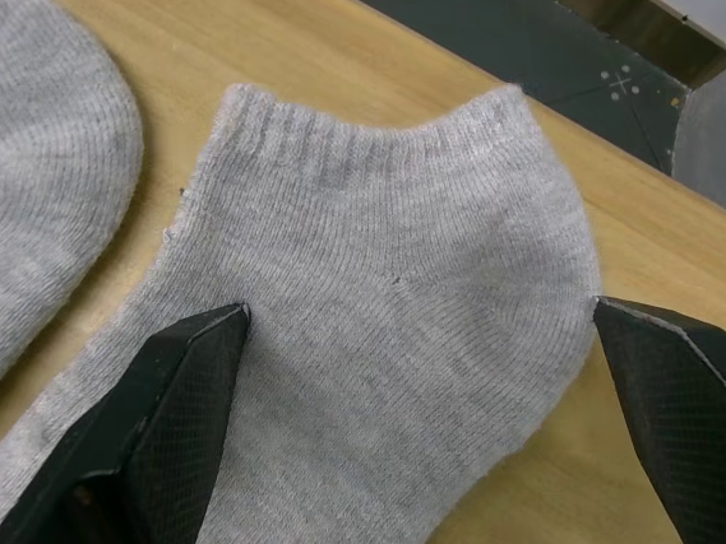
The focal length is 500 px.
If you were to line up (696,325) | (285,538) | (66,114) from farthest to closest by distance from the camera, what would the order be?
(66,114)
(285,538)
(696,325)

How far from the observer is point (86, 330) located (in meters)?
0.108

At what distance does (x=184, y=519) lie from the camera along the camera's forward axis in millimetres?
71

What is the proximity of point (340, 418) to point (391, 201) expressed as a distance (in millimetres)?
50

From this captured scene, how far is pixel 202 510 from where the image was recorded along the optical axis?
78 millimetres

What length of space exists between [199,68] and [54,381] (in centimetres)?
8.1

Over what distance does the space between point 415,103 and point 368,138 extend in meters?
0.020

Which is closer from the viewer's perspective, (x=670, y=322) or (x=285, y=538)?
(x=670, y=322)

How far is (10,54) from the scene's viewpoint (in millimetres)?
118

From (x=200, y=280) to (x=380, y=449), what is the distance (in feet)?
0.168

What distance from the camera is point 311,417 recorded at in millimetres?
103

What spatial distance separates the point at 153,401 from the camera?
6.6cm

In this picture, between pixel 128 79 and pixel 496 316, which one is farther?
pixel 128 79

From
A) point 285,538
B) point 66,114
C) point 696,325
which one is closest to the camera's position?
point 696,325

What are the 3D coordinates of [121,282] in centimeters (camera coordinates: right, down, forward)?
(-5.3, 0.2, 11.2)

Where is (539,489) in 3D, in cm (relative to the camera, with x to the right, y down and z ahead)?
(3.9, 4.8, 10.8)

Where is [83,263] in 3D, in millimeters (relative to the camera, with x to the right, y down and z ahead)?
(-61, -2, 110)

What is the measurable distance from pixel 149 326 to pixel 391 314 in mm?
49

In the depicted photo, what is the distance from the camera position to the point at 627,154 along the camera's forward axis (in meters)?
0.130

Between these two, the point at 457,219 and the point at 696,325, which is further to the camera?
the point at 457,219

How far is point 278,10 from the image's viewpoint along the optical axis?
5.24 inches

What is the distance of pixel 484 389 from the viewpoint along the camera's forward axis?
10.0cm

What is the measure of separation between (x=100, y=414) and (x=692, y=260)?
0.135 m
